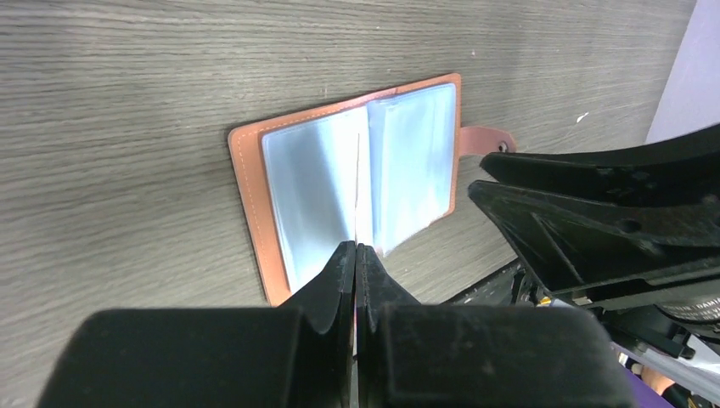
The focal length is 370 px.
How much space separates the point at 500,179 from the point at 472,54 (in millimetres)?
89

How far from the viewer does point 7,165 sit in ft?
0.392

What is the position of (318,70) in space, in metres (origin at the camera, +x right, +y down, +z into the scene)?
(-0.020, -0.066, 0.179)

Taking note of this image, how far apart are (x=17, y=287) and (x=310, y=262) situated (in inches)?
4.90

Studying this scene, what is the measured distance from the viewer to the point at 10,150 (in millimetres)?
119

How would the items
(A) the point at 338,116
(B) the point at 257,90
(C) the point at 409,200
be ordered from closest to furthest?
(B) the point at 257,90, (A) the point at 338,116, (C) the point at 409,200

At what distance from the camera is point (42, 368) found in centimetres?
14.6

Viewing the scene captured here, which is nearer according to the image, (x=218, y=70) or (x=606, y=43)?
(x=218, y=70)

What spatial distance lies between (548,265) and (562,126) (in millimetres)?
219

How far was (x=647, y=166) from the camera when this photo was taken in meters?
0.187

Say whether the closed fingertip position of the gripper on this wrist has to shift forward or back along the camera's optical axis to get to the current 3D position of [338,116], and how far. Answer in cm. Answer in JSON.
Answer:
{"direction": "forward", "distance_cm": 3.9}

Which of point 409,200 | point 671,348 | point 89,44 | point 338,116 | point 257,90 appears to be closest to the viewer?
point 89,44

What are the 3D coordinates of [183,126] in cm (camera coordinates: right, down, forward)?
(-7.2, -3.2, 14.9)

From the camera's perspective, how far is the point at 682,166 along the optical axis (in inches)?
7.12

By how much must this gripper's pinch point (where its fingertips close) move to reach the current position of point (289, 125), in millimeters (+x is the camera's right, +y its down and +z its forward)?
(-31, -56, 26)

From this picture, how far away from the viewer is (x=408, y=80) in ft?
0.718

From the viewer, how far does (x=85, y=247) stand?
14.2 cm

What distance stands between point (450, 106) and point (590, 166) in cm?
8.9

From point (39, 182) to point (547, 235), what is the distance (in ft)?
0.759

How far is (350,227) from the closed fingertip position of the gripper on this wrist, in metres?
0.074

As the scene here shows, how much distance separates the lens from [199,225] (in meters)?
0.168

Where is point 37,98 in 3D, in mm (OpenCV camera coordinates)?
(-105, -35, 118)

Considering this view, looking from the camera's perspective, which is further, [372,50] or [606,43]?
[606,43]

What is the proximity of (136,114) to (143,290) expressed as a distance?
7.7 centimetres

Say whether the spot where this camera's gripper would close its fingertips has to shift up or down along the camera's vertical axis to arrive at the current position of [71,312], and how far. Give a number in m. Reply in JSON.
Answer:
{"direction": "down", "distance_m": 0.025}

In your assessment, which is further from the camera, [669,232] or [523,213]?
[523,213]

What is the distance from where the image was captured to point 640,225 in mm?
167
